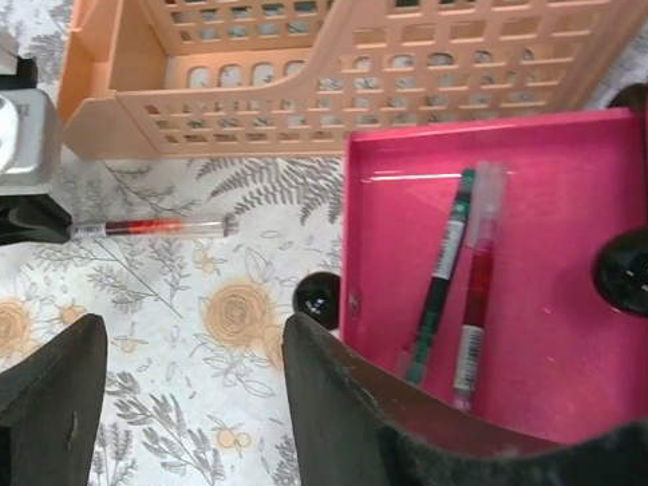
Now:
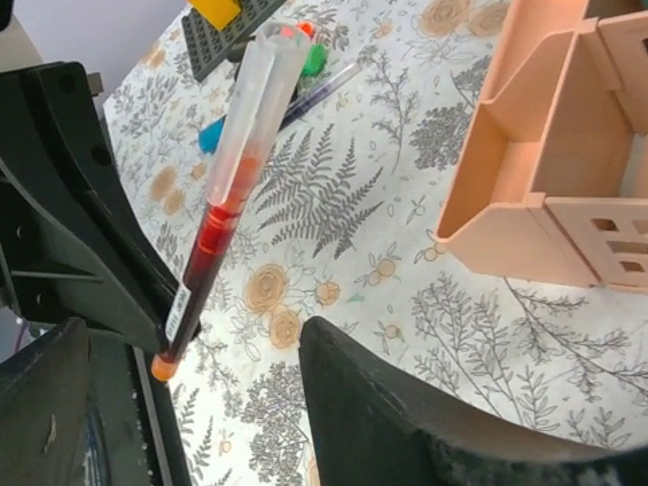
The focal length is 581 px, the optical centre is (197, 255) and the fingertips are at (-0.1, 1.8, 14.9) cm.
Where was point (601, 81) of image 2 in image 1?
[143, 18]
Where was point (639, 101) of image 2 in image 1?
[166, 33]
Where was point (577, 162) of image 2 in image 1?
[136, 75]
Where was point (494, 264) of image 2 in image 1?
[94, 149]
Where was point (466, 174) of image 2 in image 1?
[67, 86]
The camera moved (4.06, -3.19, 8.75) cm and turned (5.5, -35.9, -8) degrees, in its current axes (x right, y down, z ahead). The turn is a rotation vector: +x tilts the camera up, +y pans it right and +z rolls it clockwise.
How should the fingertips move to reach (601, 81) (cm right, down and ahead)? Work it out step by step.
In image 1: (143, 18)
Lens distortion: too large to triangulate
Estimated depth ≈ 25.3 cm
Right of the camera ≈ 17.9 cm
Down from the camera ≈ -7.7 cm
Offset = (right, down, depth) - fingertips = (17.9, -7.7, 25.3) - (-0.1, 1.8, 14.9) = (18.0, -9.5, 10.4) cm
Is that point where the fingertips would close? no
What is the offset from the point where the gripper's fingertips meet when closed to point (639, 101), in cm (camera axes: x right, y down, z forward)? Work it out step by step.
In image 1: (166, 33)
Lens distortion: too large to triangulate
Estimated depth ≈ 26.1 cm
Right of the camera ≈ 20.2 cm
Down from the camera ≈ -7.0 cm
Offset = (right, down, depth) - fingertips = (20.2, -7.0, 26.1) - (-0.1, 1.8, 14.9) = (20.3, -8.8, 11.2) cm
Is that point where the fingertips would close? no
